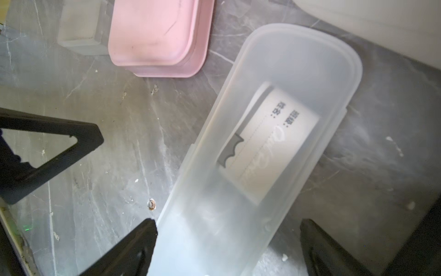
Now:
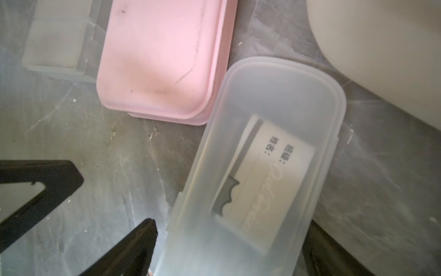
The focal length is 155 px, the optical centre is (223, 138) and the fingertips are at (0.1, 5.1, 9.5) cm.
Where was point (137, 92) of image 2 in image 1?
[136, 47]
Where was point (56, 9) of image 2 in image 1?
out of view
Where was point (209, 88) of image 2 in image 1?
[190, 37]
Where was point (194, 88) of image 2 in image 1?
[177, 37]
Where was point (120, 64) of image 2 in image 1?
[124, 26]
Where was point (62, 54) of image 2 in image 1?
[83, 28]
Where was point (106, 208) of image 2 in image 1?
[120, 153]
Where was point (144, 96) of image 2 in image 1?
[141, 50]
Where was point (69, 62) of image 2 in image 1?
[89, 34]
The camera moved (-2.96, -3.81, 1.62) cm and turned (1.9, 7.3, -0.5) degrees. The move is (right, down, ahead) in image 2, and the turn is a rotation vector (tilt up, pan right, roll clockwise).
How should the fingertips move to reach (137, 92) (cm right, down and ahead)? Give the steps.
Same point in image 1: (136, 47)
Lens distortion: small, but non-square pixels can throw off triangulation
Depth by eye ≈ 10.5 cm
Right of the camera ≈ -5.8 cm
Down from the camera ≈ -2.9 cm
From the fingertips = (right, down, depth) − fingertips = (-5.8, -2.9, 10.5) − (0.1, 5.1, 9.5) = (-5.9, -8.0, 1.0) cm
If I closed now, would that point be between the fingertips? no
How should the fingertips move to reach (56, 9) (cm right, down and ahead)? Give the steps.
Same point in image 1: out of view, so can't triangulate
Depth by eye ≈ 14.1 cm
Right of the camera ≈ -15.2 cm
Down from the camera ≈ -11.0 cm
From the fingertips = (right, down, depth) − fingertips = (-15.2, -11.0, 14.1) − (0.1, 5.1, 9.5) = (-15.3, -16.1, 4.6) cm
If I closed now, would that point be between the fingertips? no
